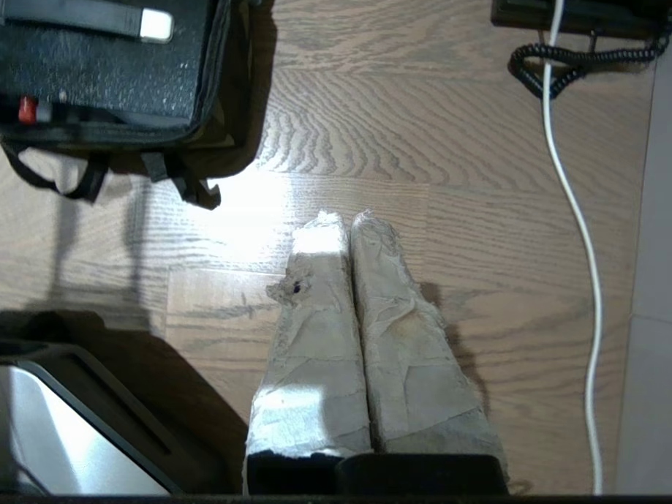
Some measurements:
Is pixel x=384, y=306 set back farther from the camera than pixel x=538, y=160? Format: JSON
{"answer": false}
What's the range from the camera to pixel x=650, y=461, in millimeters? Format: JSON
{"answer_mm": 589}
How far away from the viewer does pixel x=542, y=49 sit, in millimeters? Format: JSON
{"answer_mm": 574}
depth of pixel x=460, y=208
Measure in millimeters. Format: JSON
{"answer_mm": 630}
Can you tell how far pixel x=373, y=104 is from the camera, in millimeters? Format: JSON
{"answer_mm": 621}
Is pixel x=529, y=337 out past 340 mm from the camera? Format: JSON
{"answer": true}
